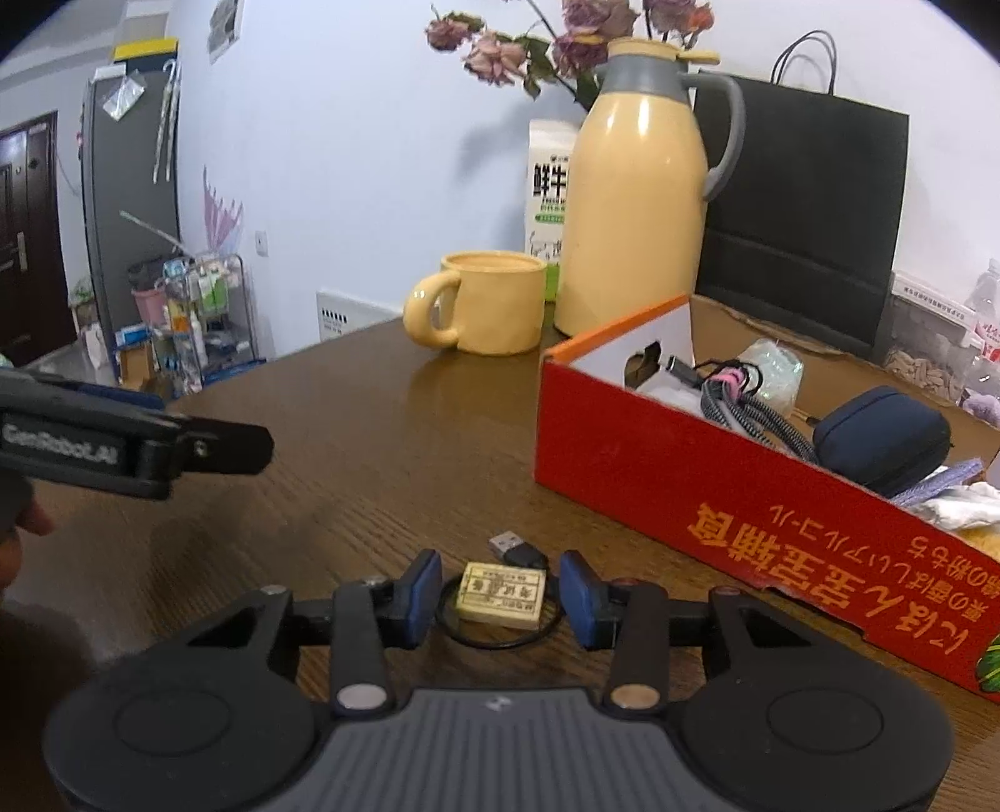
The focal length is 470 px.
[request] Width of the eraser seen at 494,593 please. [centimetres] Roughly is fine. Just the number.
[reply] 3
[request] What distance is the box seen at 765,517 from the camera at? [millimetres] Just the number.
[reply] 167
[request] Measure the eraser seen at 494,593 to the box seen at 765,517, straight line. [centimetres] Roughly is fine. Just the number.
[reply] 11
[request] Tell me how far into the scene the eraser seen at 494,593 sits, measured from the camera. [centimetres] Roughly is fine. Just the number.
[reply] 17
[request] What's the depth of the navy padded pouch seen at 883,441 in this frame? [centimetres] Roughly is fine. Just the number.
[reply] 15
